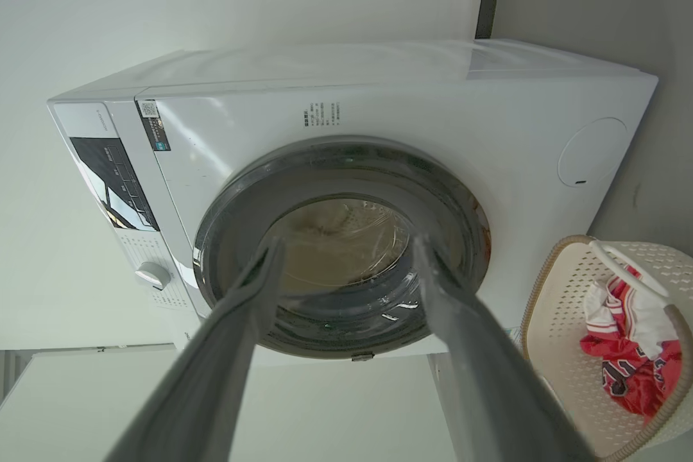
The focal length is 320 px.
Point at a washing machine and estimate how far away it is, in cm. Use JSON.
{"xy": [341, 148], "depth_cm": 40.0}
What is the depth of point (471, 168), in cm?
47.2
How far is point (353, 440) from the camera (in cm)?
125.8
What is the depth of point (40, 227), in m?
1.14
